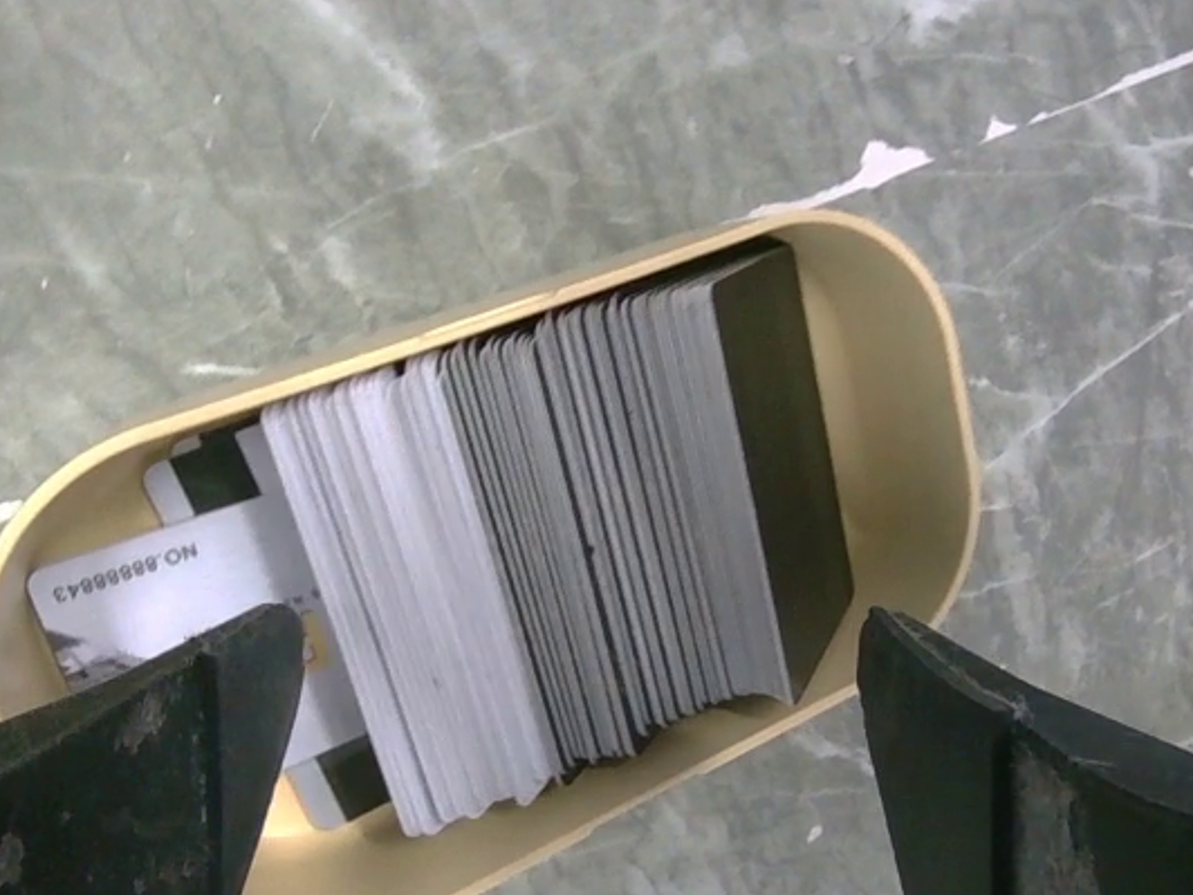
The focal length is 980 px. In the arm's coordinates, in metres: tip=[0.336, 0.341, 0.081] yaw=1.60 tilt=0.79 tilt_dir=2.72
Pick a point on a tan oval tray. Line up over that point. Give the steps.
Tan oval tray: pixel (348, 884)
Going straight down, the gripper lands at: (516, 585)
Error right in the picture ≈ -0.030 m
Error up in the picture ≈ -0.063 m
Picture right, in the arm's axes = (cos(yaw), sin(yaw)) = (cos(1.60), sin(1.60)) = (-0.029, 1.000)
Picture up, in the arm's axes = (-sin(yaw), cos(yaw)) = (-1.000, -0.029)
Move = error right × picture right + error up × picture up = -0.030 × (-0.029, 1.000) + (-0.063) × (-1.000, -0.029) = (0.064, -0.028) m
Target = tip + move = (0.336, 0.341) + (0.064, -0.028) = (0.400, 0.313) m
Distance to move = √(0.064² + (-0.028)²) = 0.070 m
Lined up before moving (within 0.02 m)? 0.070 ≥ 0.02, so no
